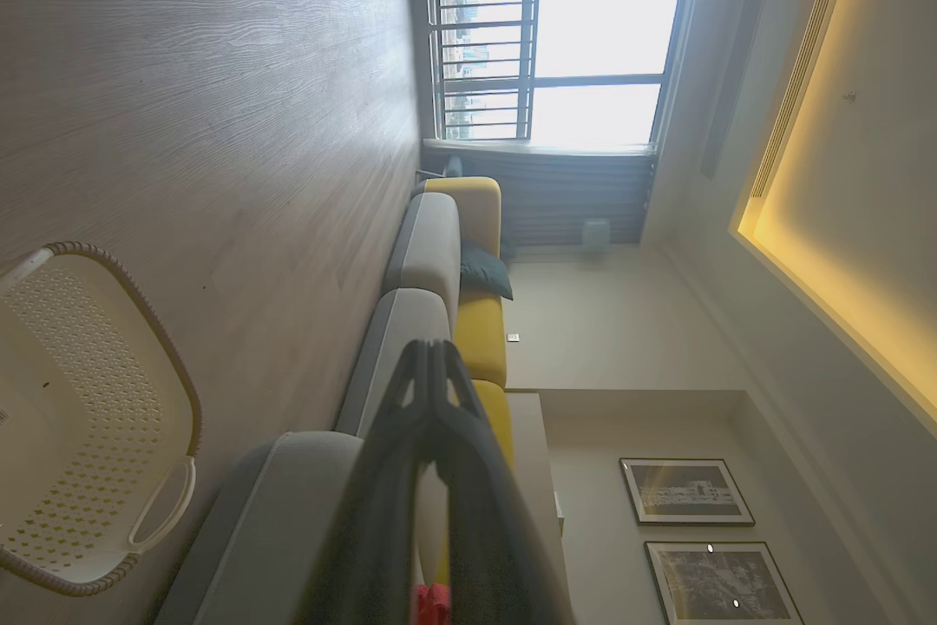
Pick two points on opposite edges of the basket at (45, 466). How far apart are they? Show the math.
Actual size: about 28.3 cm
Edges: (45, 247), (45, 587)
Size in pixels = 587 - 247 = 340 px
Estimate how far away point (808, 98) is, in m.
2.658
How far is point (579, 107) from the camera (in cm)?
358.4
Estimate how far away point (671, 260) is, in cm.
365.0
